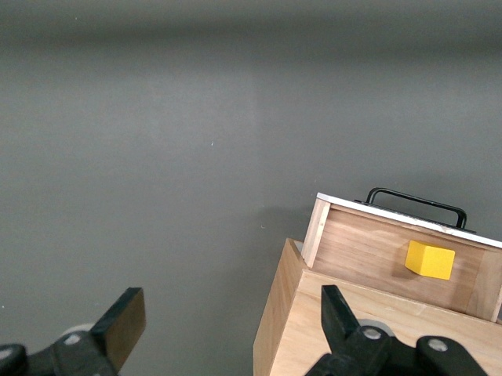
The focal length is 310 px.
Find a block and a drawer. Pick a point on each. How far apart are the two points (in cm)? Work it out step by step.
Block: at (430, 259), depth ≈ 47.4 cm
Drawer: at (391, 242), depth ≈ 52.0 cm
Gap in the image plane ≈ 4.4 cm
Depth gap = 52.0 - 47.4 = 4.6 cm
Distance = √(gap in the image plane² + depth gap²) = √(4.4² + 4.6²) = 6.4 cm
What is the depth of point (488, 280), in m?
0.50
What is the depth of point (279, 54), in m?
0.61
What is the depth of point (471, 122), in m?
0.63
